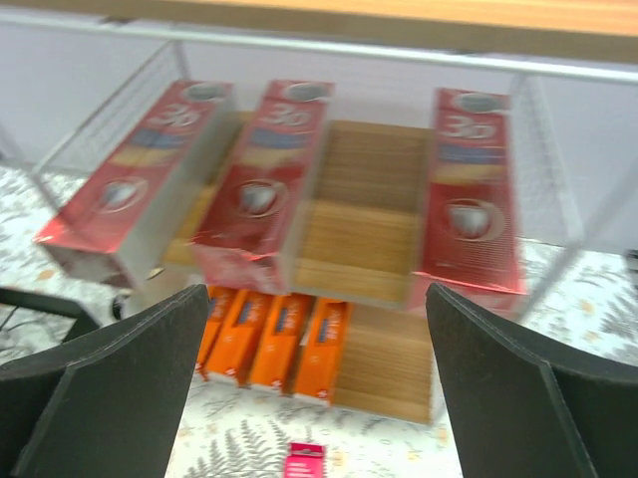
Which is it for the pink carton near x=304, y=460 to reach the red carton near x=246, y=241: farther from the camera, or closer to it?
closer
Is the red carton near x=246, y=241 to the left of the parallel jaws?
Yep.
The red carton near x=246, y=241 stays put while the orange toothpaste carton near x=229, y=362 is moved to it. Is that move closer to the camera or farther from the camera?
closer
Is the orange toothpaste carton near x=229, y=362 positioned right of where the gripper is?
Nope.
